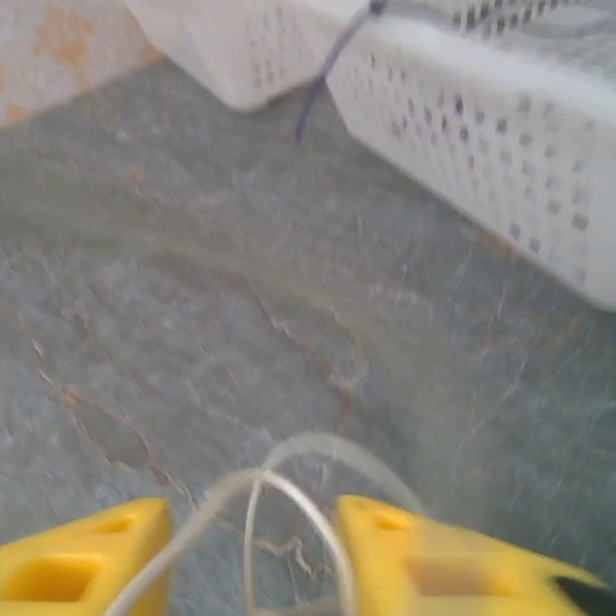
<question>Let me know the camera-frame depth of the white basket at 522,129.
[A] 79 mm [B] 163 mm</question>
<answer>[B]</answer>
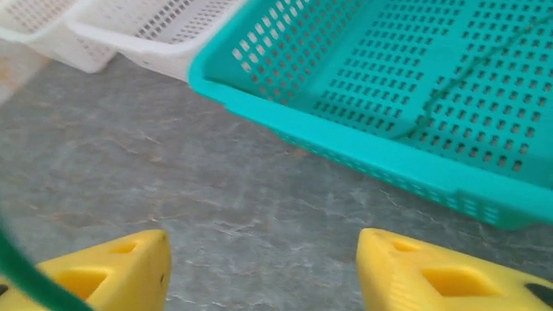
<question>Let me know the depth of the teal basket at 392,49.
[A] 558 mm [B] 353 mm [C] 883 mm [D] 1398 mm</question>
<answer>[B]</answer>
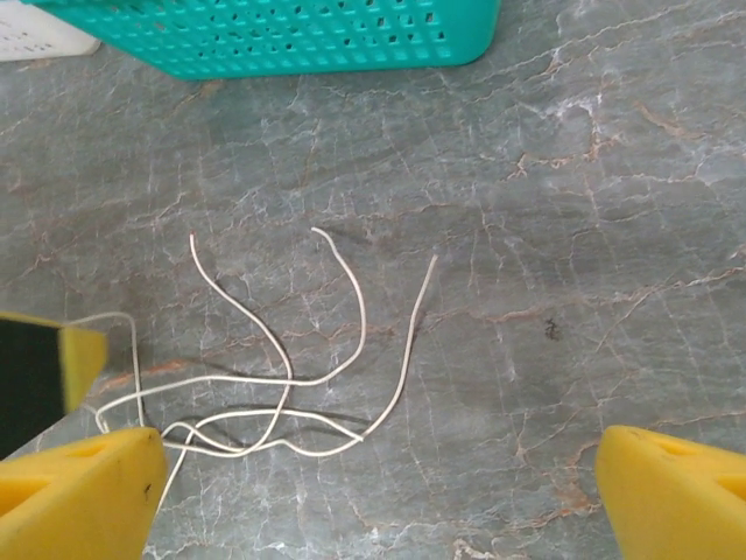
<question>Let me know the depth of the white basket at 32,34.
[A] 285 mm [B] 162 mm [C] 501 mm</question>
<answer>[A]</answer>
